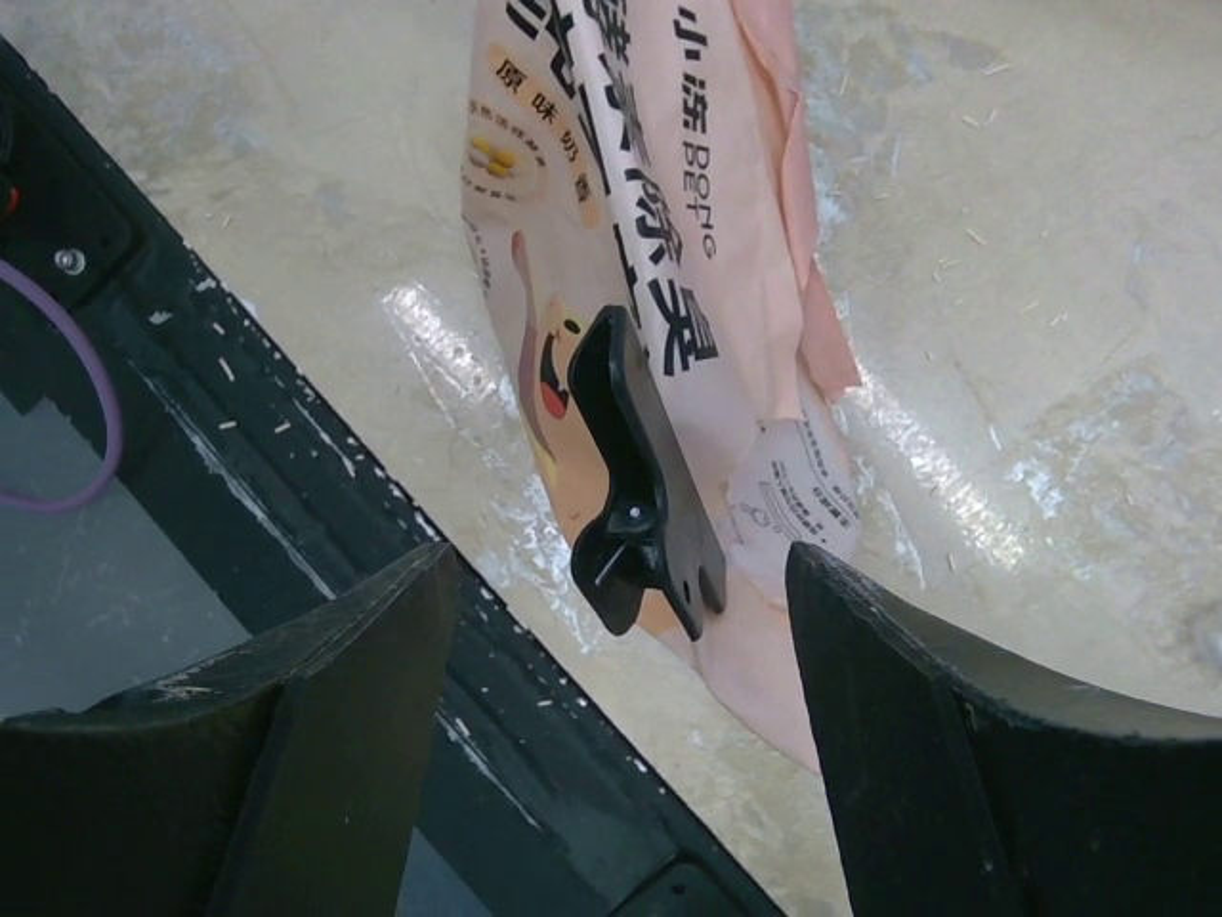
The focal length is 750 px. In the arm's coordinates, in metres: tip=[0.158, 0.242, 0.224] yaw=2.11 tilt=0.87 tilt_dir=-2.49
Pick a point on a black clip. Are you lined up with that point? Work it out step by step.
Black clip: at (652, 539)
Going straight down, the gripper lands at: (629, 550)
Error right in the picture ≈ 0.005 m
Error up in the picture ≈ 0.003 m
Picture right, in the arm's axes = (cos(yaw), sin(yaw)) = (cos(2.11), sin(2.11)) = (-0.513, 0.858)
Picture up, in the arm's axes = (-sin(yaw), cos(yaw)) = (-0.858, -0.513)
Move = error right × picture right + error up × picture up = 0.005 × (-0.513, 0.858) + 0.003 × (-0.858, -0.513) = (-0.005, 0.003) m
Target = tip + move = (0.158, 0.242) + (-0.005, 0.003) = (0.153, 0.245) m
Distance to move = √((-0.005)² + 0.003²) = 0.006 m
Lined up (within 0.02 m)? 0.006 < 0.02, so yes
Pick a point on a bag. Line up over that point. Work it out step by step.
Bag: at (638, 167)
Going straight down, the gripper lands at: (629, 550)
Error right in the picture ≈ 0.000 m
Error up in the picture ≈ 0.088 m
Picture right, in the arm's axes = (cos(yaw), sin(yaw)) = (cos(2.11), sin(2.11)) = (-0.513, 0.858)
Picture up, in the arm's axes = (-sin(yaw), cos(yaw)) = (-0.858, -0.513)
Move = error right × picture right + error up × picture up = 0.000 × (-0.513, 0.858) + 0.088 × (-0.858, -0.513) = (-0.076, -0.045) m
Target = tip + move = (0.158, 0.242) + (-0.076, -0.045) = (0.082, 0.197) m
Distance to move = √((-0.076)² + (-0.045)²) = 0.088 m
Lined up to begin with (within 0.02 m)? 0.088 ≥ 0.02, so no
